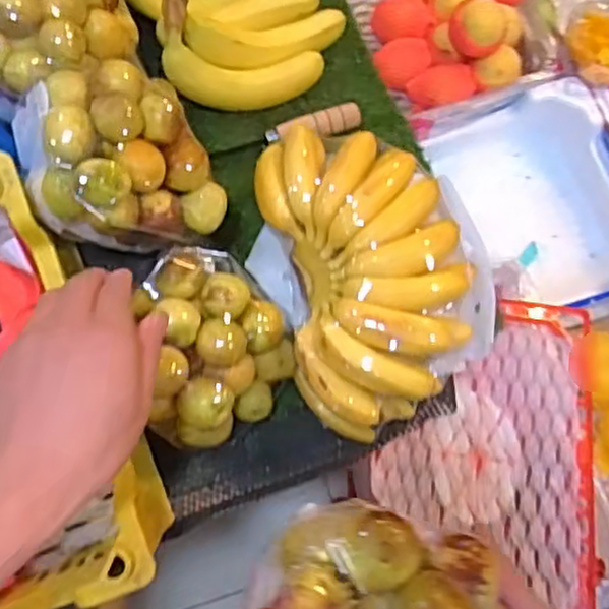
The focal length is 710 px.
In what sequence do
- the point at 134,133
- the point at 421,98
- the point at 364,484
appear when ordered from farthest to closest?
the point at 421,98, the point at 364,484, the point at 134,133

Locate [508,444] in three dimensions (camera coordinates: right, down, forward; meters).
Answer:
(0.269, 0.184, 0.945)

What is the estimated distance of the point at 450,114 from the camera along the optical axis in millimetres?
1186

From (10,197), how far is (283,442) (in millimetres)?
301

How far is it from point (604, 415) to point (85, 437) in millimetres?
856

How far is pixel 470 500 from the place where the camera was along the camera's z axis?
2.999 feet

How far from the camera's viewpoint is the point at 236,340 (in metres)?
0.54

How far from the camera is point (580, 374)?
1006 millimetres

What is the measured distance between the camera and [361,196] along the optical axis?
21.62 inches

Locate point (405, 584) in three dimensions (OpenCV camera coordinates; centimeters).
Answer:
(4.4, 12.2, 31.5)

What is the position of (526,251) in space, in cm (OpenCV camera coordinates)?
(38.2, -9.1, 123.5)

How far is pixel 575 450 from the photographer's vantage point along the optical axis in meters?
0.94

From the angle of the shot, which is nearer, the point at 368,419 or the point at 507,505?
the point at 368,419

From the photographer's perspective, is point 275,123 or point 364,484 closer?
point 275,123

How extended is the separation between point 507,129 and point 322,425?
2.700 feet

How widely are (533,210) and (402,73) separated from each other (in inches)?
13.10

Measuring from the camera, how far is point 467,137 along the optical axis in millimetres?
1259

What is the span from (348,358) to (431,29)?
87.4 centimetres

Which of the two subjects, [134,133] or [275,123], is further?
[275,123]

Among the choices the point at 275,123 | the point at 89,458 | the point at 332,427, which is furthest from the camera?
the point at 275,123

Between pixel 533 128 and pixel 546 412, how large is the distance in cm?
53.1

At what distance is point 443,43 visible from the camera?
1202 mm

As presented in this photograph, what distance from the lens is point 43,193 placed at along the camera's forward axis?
0.49m
